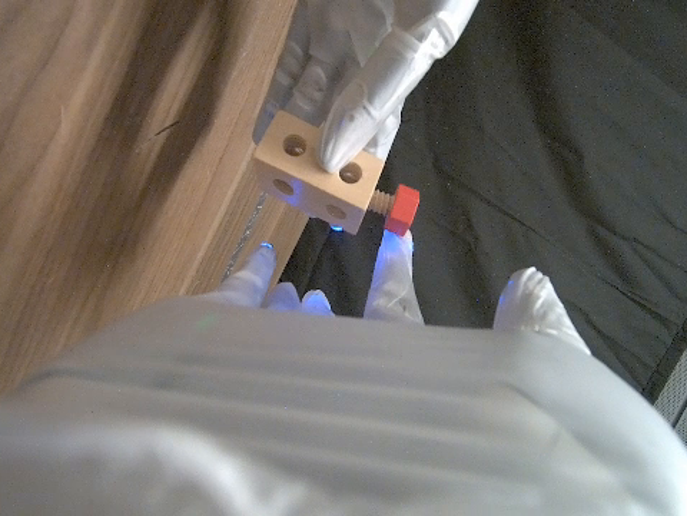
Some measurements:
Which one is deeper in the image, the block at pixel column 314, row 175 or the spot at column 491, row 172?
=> The spot at column 491, row 172.
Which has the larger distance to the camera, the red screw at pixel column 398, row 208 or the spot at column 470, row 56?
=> The spot at column 470, row 56.
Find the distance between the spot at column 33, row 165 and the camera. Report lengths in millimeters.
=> 168 millimeters.
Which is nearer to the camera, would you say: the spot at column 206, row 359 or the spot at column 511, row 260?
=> The spot at column 206, row 359.
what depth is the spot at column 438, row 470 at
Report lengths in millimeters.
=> 52 millimeters.
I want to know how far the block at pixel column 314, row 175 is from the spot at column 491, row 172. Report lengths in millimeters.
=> 611 millimeters.
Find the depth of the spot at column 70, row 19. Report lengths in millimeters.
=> 154 millimeters.
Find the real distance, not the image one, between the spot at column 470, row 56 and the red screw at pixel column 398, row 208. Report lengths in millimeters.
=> 656 millimeters.
